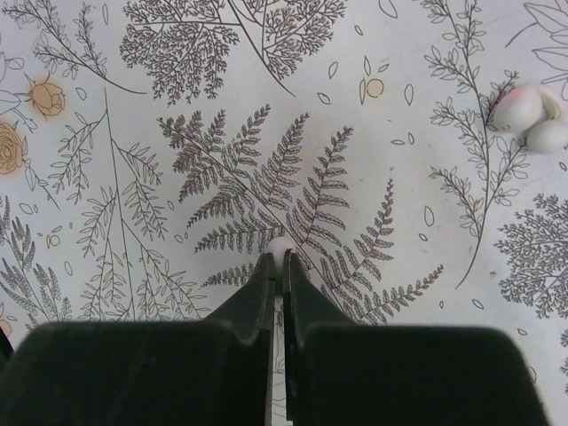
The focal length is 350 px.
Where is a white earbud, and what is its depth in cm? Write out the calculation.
Position in the image: (531, 108)
Opposite edges: (530, 85), (530, 150)
Span in the image = 150 - 85 = 65 px
Actual span ~ 2.5 cm
Depth = focal length * actual span / span in the image = 350 * 2.5 / 65 = 13.5 cm
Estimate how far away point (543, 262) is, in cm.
14.2
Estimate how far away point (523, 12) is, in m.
0.132
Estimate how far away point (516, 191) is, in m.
0.140
